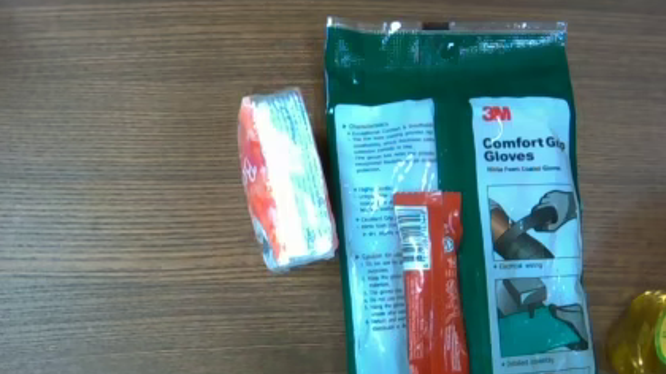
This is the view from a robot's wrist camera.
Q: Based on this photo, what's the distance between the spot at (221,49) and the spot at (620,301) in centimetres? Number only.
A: 25.7
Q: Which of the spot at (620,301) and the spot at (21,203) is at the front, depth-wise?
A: spot at (21,203)
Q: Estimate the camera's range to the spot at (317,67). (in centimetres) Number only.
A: 28.1
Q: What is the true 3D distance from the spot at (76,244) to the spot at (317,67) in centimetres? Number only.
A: 15.4
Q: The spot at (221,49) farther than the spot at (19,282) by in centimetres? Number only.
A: 4.3
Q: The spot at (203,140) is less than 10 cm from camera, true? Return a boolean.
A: False
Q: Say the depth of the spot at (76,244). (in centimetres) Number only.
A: 23.6
